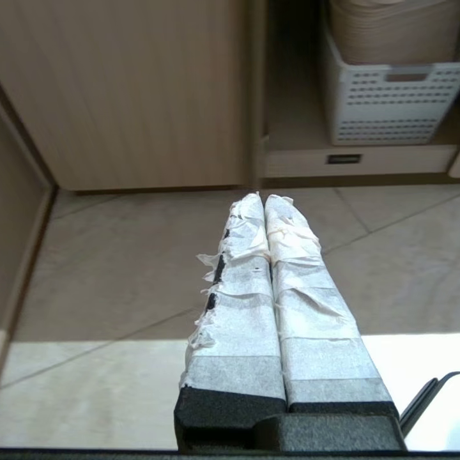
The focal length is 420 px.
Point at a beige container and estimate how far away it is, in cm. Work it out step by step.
Position in the image: (397, 32)
Opposite edges: (331, 32), (458, 32)
Size in the image = 458 − 331 = 127 px
Actual size ≈ 22.6 cm
Depth = focal length × actual size ÷ size in the image = 420 × 22.6 ÷ 127 = 74.7 cm
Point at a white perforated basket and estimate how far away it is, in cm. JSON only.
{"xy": [388, 101], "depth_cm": 80.5}
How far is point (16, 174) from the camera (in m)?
0.813
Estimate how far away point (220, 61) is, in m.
0.658
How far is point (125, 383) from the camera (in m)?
0.716
